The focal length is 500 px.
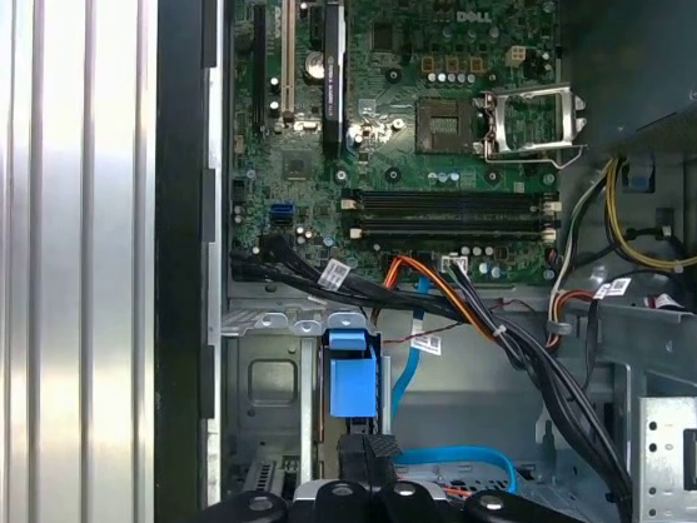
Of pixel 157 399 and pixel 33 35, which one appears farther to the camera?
pixel 33 35

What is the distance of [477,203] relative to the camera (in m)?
0.369

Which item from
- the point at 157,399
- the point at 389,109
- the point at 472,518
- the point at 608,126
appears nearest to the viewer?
the point at 472,518

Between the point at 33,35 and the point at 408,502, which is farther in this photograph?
the point at 33,35

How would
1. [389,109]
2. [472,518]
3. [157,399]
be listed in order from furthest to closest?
1. [389,109]
2. [157,399]
3. [472,518]

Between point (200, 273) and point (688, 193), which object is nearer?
point (200, 273)

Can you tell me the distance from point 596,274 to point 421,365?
15.3 cm

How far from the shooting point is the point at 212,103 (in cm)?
21.4

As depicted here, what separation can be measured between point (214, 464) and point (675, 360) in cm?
23.3

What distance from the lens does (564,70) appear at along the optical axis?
38.0 centimetres

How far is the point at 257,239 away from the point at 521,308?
20.7cm

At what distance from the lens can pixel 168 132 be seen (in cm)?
20.6

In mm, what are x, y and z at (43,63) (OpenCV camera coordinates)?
(-237, -154, 375)

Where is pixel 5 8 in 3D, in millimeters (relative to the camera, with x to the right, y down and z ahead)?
(-266, -197, 374)

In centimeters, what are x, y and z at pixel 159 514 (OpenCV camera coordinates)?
(-7.9, 10.6, 20.3)

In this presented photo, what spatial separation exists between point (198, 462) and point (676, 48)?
0.315 metres

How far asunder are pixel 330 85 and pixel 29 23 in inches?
10.26

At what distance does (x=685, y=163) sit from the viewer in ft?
1.297

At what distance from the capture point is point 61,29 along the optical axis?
0.376m

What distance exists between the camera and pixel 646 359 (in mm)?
277

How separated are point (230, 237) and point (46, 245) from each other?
145 millimetres

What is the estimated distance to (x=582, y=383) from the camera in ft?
1.046

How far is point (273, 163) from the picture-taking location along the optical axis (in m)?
0.365
